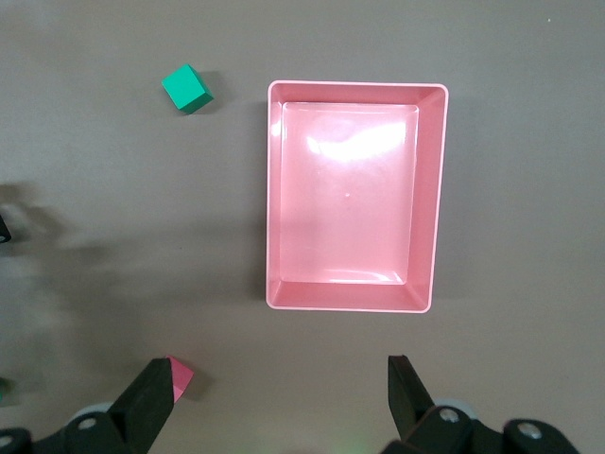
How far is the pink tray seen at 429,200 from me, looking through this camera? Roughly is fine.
536 mm.
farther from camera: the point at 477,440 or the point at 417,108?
The point at 417,108.
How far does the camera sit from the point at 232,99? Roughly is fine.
586 mm.
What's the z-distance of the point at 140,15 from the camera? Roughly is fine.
568 mm.
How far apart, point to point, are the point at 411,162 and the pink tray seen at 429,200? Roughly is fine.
88 mm.
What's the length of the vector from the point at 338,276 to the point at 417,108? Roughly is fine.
304 mm.
